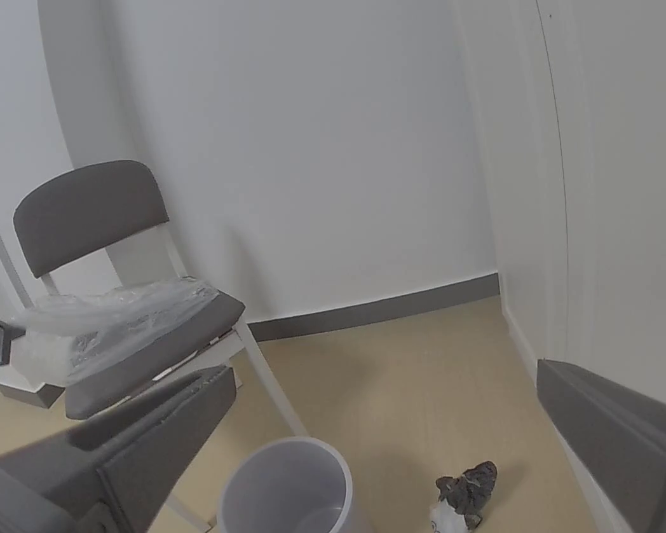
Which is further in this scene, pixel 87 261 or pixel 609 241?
pixel 87 261

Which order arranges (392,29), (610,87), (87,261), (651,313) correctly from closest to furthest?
(610,87), (651,313), (392,29), (87,261)

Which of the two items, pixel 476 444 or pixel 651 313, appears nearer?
pixel 651 313

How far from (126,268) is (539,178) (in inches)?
42.81

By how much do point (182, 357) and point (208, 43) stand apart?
2.820 ft

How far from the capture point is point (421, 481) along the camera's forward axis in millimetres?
649

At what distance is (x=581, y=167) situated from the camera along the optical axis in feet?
0.918

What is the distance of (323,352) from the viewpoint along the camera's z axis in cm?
114.7

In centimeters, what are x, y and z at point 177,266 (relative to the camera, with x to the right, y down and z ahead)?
(-44.2, 0.9, 91.5)

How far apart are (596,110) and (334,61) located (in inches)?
30.37

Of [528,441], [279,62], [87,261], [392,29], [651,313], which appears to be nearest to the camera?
[651,313]

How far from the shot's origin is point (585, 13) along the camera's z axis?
177 millimetres

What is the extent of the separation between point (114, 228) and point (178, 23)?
64.1cm

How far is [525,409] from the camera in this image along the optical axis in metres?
0.689

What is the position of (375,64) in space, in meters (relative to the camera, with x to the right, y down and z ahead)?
(0.108, -0.555, 0.797)

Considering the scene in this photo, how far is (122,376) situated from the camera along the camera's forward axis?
53.1 centimetres

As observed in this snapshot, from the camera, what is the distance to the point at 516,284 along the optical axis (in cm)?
65.9

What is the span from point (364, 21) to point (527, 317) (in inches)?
33.95

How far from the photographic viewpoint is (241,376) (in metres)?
1.147

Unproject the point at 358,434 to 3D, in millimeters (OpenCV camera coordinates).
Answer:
(56, 430, 817)

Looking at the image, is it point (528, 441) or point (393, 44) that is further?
point (393, 44)

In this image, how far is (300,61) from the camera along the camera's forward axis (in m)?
0.823

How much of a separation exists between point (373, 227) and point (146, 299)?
667 millimetres
